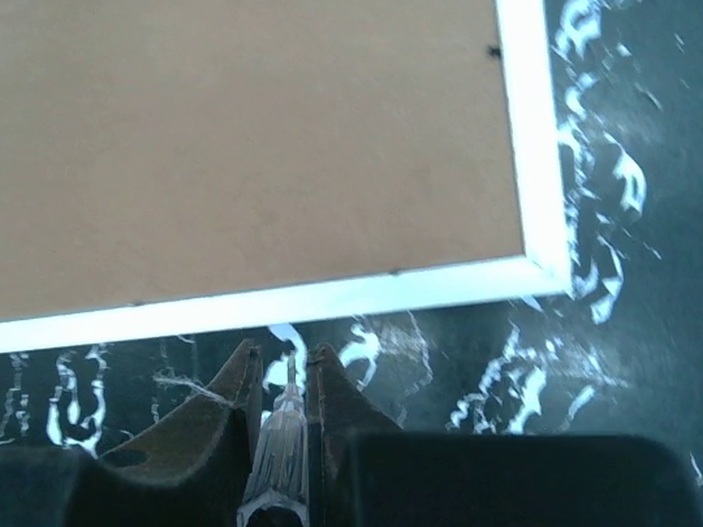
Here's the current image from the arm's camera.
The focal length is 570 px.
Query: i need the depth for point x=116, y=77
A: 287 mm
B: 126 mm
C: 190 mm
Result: A
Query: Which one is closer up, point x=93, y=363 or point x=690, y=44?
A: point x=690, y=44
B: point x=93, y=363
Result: A
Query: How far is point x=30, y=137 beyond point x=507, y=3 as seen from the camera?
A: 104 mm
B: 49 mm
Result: B
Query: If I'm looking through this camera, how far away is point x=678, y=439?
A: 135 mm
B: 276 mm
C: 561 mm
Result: B
